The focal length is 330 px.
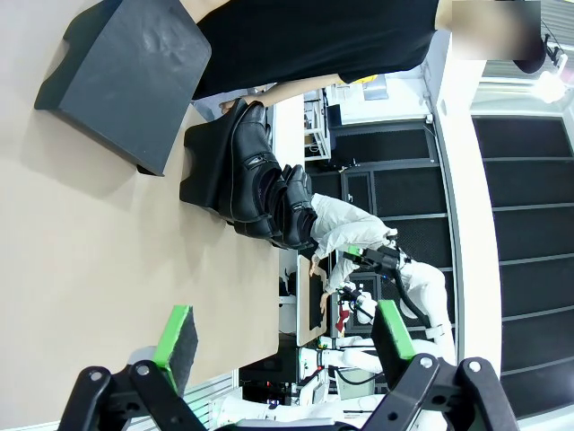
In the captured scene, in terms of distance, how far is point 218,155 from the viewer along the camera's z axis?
24.27 inches

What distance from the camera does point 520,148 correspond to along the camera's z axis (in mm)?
4210

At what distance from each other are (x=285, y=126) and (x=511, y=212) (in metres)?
4.255

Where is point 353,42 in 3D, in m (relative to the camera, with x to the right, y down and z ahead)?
(0.169, -0.446, 0.724)

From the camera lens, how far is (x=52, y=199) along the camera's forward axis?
32.2 centimetres

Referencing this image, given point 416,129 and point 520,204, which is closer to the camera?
point 520,204

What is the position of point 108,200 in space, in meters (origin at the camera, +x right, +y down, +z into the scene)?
(-0.257, -0.028, 0.422)

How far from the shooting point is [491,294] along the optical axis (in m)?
3.938

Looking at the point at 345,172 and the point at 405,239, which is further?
the point at 345,172

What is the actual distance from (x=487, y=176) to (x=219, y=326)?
496.9cm

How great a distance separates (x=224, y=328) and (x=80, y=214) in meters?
0.494

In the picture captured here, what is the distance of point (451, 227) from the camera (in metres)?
4.541

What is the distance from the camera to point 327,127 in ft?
15.018

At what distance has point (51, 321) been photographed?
304mm

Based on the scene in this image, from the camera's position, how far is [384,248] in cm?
98.4

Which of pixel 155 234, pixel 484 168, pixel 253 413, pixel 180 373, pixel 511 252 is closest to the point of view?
pixel 180 373

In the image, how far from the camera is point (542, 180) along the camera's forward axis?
397.0cm

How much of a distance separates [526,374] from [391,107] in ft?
16.331

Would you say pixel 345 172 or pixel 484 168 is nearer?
pixel 484 168

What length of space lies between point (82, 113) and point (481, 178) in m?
5.225

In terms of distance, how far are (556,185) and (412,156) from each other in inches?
101.51

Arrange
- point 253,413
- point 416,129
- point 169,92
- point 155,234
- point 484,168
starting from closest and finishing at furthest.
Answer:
point 169,92 → point 155,234 → point 253,413 → point 484,168 → point 416,129

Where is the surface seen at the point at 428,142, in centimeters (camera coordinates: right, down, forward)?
(245.1, -134.7, 516.0)
